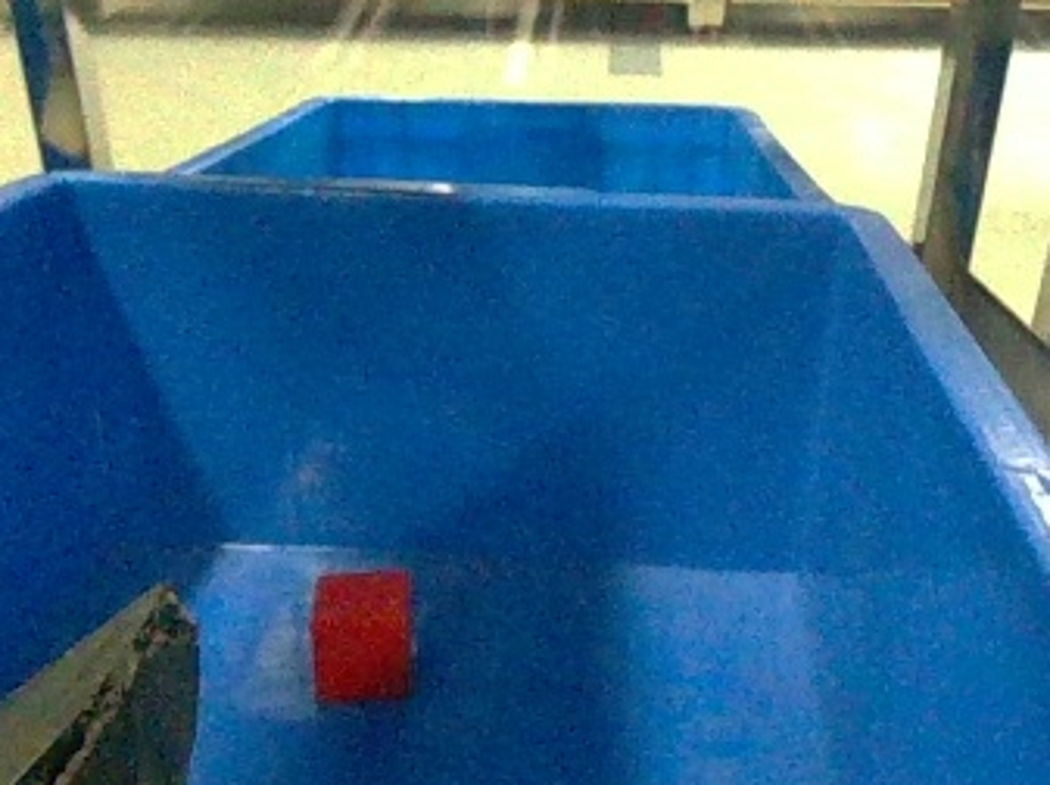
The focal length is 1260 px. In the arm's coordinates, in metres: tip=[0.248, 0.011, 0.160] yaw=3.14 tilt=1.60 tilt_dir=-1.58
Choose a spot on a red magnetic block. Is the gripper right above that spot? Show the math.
Red magnetic block: pixel (359, 605)
Going straight down, the gripper lands: below the image
Error right in the image: about -0.098 m
Error up in the image: about 0.287 m
Image right, in the arm's axes = (cos(yaw), sin(yaw)) = (cos(3.14), sin(3.14)) = (-1.000, 0.002)
Image up, in the arm's axes = (-sin(yaw), cos(yaw)) = (-0.002, -1.000)
Move = error right * image right + error up * image up = -0.098 * (-1.000, 0.002) + 0.287 * (-0.002, -1.000) = (0.097, -0.287) m
Target = tip + move = (0.248, 0.011) + (0.097, -0.287) = (0.345, -0.276) m
Distance to move = sqrt(0.097^2 + (-0.287)^2) = 0.303 m
Lined up (within 0.02 m)? 0.303 >= 0.02, so no
